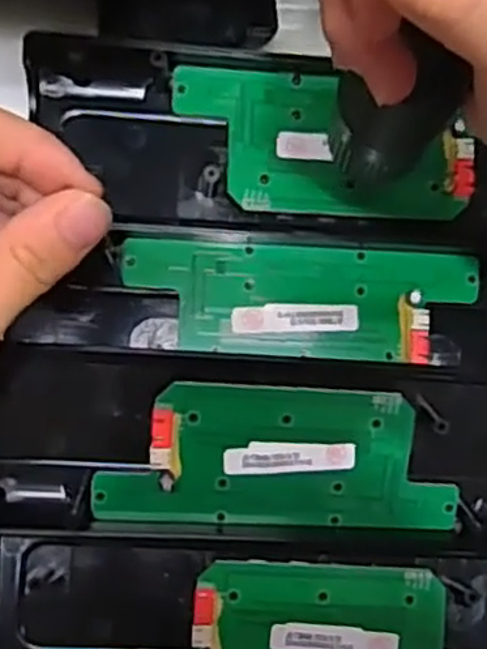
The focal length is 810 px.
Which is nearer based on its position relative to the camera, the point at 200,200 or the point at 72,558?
the point at 72,558

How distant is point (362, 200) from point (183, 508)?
0.462 ft

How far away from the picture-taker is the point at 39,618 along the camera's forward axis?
298 millimetres

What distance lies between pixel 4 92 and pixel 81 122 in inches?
1.27

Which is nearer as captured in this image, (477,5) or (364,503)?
(477,5)

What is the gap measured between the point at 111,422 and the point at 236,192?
10.2 centimetres

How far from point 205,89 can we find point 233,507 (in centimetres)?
16.2

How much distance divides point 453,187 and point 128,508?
7.06 inches

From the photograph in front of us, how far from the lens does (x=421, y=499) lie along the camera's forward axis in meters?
0.306

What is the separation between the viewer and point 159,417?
0.289m

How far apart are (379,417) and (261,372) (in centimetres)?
4.9

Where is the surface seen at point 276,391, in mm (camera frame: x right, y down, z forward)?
(12, 24, 295)

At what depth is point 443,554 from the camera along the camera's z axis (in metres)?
0.309

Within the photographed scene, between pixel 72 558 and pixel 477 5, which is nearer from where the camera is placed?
pixel 477 5

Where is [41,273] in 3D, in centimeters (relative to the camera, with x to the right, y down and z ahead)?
(-5.7, -1.4, 23.7)

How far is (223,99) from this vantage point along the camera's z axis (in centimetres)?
33.4

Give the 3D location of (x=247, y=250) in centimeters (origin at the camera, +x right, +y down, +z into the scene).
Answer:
(0.2, -2.8, 32.3)

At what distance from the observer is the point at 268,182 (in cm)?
32.9

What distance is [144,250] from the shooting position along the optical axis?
0.320 metres

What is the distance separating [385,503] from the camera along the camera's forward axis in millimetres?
304

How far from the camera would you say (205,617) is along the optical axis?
0.949 feet

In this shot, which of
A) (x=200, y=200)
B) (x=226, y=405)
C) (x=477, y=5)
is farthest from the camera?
(x=200, y=200)

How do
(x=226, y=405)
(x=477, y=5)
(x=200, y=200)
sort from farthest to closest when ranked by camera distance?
1. (x=200, y=200)
2. (x=226, y=405)
3. (x=477, y=5)
